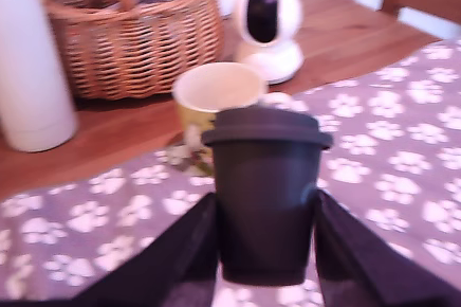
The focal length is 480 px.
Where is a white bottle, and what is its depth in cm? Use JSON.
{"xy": [3, 22], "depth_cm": 39.4}
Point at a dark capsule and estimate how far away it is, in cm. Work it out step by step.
Pixel: (264, 193)
Opposite edges: (237, 283), (275, 107)
Size in the image = √((275 - 237)² + (283 - 107)²) = 180 px
Actual size ≈ 4.4 cm
Depth = focal length × actual size / size in the image = 480 × 4.4 / 180 = 11.7 cm
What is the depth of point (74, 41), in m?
0.49
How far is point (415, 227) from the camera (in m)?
0.38
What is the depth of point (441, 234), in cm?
37.3
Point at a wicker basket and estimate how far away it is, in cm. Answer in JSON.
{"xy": [130, 22], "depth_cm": 48.9}
